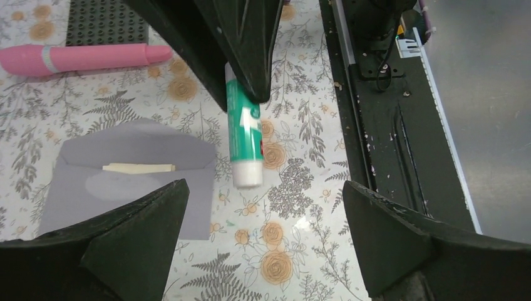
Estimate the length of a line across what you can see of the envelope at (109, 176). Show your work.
True size ≈ 22.2 cm
Edge pixels: (52, 175), (213, 180)
Size in pixels = √((213 - 52)² + (180 - 175)²) = 161 px
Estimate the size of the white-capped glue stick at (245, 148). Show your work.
True size ≈ 5.7 cm
Edge pixels: (242, 87), (248, 188)
Size in pixels = √((248 - 242)² + (188 - 87)²) = 101 px
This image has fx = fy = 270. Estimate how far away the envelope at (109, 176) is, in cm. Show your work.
Depth = focal length · true size / size in pixels = 270 · 22.2 / 161 = 37.2 cm
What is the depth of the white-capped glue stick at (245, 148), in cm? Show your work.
Depth = focal length · true size / size in pixels = 270 · 5.7 / 101 = 15.2 cm
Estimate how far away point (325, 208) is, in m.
0.361
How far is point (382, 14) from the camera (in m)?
0.391
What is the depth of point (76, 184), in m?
0.364
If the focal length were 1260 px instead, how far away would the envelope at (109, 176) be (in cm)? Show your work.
Depth = focal length · true size / size in pixels = 1260 · 22.2 / 161 = 173.7 cm
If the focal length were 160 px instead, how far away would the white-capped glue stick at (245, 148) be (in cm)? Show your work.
Depth = focal length · true size / size in pixels = 160 · 5.7 / 101 = 9.0 cm
